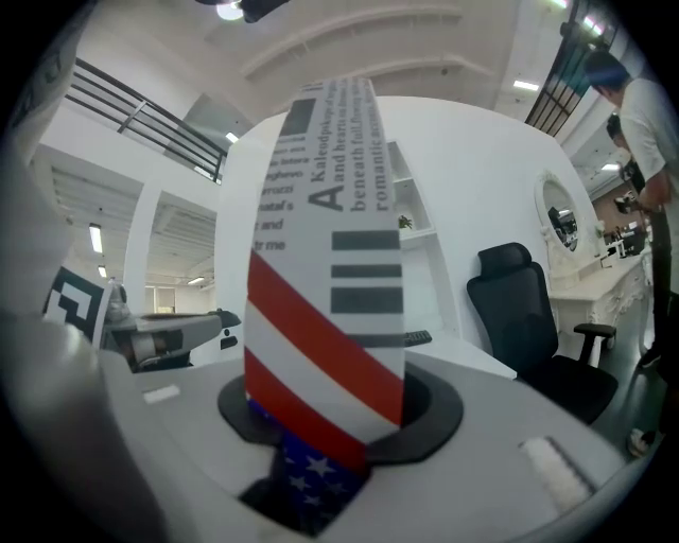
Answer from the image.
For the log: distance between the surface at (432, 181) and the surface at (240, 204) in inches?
70.7 in
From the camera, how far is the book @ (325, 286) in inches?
2.2 in
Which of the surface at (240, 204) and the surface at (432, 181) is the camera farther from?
The surface at (240, 204)
